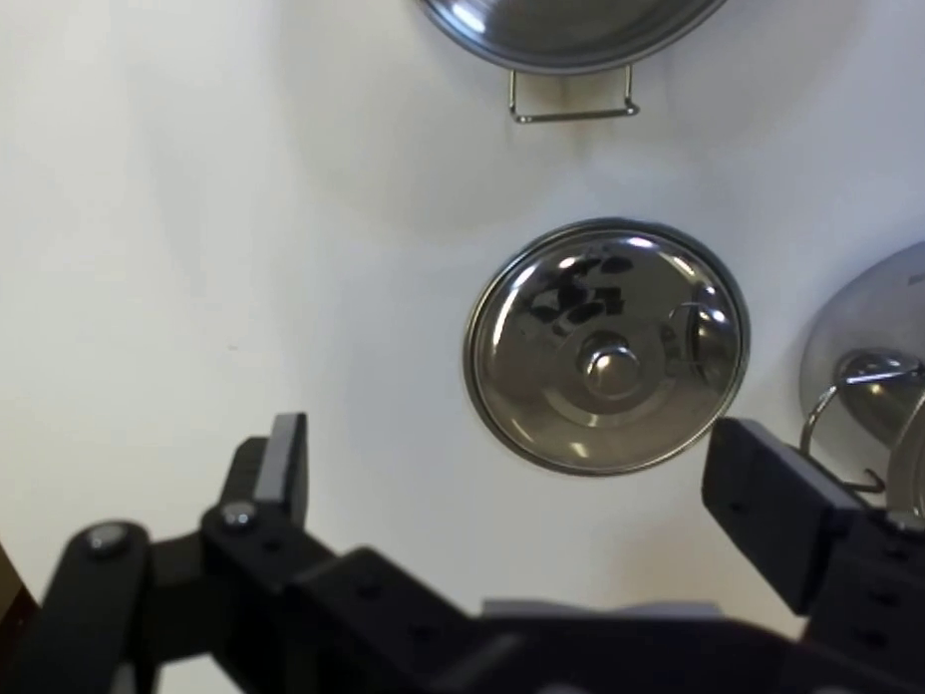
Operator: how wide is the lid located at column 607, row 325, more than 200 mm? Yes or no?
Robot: No
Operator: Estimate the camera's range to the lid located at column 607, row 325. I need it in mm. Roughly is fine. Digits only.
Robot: 243
